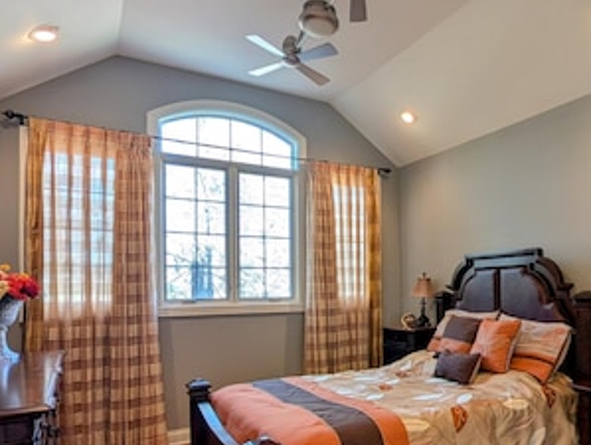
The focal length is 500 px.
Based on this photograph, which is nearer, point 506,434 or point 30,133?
point 506,434

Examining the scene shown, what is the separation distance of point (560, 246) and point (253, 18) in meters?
2.78

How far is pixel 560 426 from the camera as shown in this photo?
2.77m

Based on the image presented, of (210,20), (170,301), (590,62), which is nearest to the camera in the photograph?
(590,62)

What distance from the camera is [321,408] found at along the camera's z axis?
2714 millimetres

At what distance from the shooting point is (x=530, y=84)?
366 cm

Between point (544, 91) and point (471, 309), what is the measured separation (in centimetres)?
189

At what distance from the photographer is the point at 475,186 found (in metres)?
4.52

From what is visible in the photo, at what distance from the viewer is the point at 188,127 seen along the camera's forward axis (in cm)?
510

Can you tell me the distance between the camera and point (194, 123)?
5134mm

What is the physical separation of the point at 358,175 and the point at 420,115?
1000 millimetres

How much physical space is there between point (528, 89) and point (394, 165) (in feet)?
7.09

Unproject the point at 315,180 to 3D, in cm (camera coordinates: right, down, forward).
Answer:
(27, -39, 528)

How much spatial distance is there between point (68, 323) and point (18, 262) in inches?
22.6

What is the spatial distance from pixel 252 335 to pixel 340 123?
2412mm

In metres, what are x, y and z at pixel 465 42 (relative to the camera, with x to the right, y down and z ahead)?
(1.30, -1.33, 3.75)

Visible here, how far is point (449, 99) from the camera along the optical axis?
14.3ft

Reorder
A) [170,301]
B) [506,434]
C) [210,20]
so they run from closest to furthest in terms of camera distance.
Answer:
[506,434]
[210,20]
[170,301]

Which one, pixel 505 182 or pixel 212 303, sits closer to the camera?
pixel 505 182

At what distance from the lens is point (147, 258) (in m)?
4.56

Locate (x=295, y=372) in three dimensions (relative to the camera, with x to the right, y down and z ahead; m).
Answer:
(0.04, 1.51, 4.99)

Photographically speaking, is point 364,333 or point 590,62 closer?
point 590,62

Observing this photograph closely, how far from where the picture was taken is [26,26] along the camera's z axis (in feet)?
11.8
